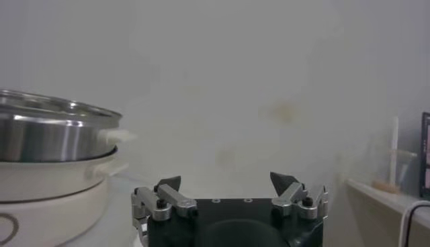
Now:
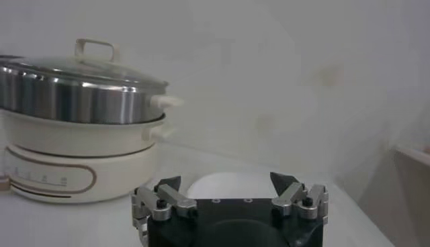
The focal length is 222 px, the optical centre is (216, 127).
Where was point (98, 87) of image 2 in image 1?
[35, 121]
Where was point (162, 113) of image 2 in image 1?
[114, 148]
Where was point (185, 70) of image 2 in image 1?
[146, 101]
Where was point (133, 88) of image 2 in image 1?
[79, 122]
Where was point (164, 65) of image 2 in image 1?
[125, 95]
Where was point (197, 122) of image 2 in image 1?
[157, 155]
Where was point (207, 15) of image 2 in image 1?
[171, 49]
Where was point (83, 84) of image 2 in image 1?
[16, 118]
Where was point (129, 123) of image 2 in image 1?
[72, 160]
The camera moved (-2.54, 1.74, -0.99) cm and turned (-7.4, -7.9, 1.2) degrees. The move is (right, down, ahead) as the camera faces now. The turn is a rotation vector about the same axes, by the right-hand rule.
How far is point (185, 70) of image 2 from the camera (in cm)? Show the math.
In image 1: (146, 101)
Lens distortion: small
With the camera's turn undone = (146, 101) rotated by (7.4, 7.9, -1.2) degrees = (176, 74)
Parallax in x = 176 − 185 = -9 px, too small to triangulate
Estimated depth ≈ 72.7 cm
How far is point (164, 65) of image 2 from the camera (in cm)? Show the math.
In image 1: (125, 95)
Lens distortion: small
With the camera's turn undone = (125, 95) rotated by (7.4, 7.9, -1.2) degrees = (156, 69)
Parallax in x = 156 − 164 = -8 px, too small to triangulate
Estimated depth ≈ 73.4 cm
